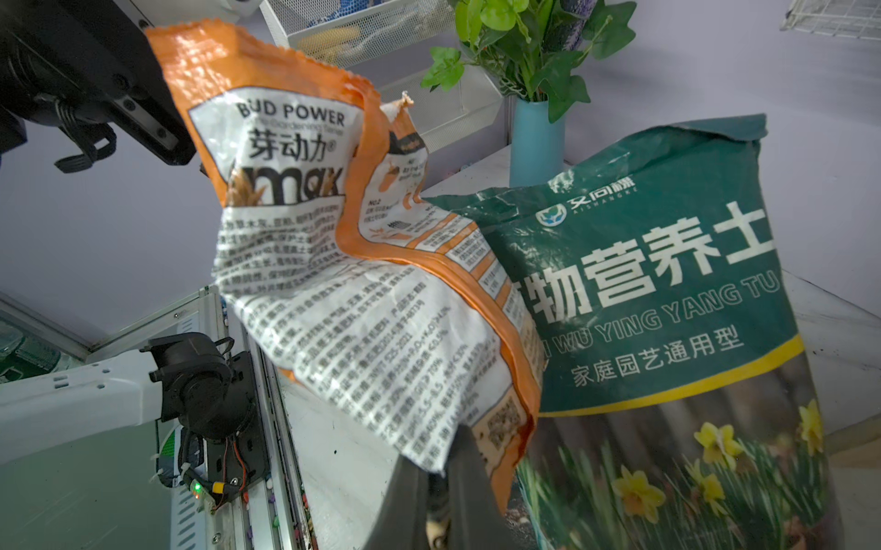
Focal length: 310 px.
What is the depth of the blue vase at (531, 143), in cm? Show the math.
True span ~ 8.1 cm
Opposite edges: (512, 142), (563, 145)
Span in pixels = sqrt((563 - 512)**2 + (145 - 142)**2) = 51 px
Depth = focal length * true span / span in pixels = 310 * 8.1 / 51 = 49.2 cm
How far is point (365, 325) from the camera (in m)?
0.088
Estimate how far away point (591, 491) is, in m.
0.164
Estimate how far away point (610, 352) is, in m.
0.183
